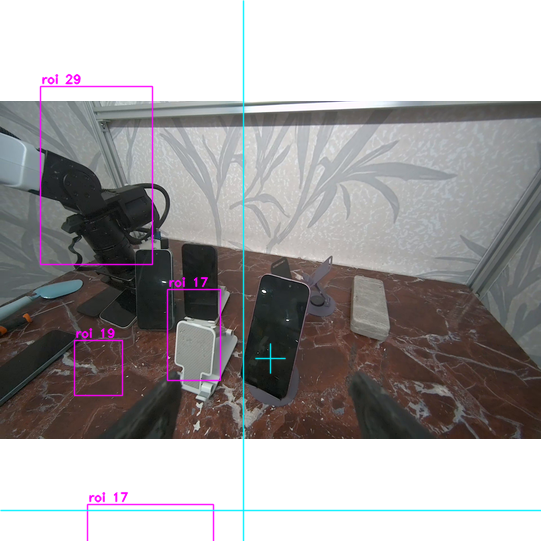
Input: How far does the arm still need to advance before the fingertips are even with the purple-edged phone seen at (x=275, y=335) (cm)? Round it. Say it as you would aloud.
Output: thirteen centimetres
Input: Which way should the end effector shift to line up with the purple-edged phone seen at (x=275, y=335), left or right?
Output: right
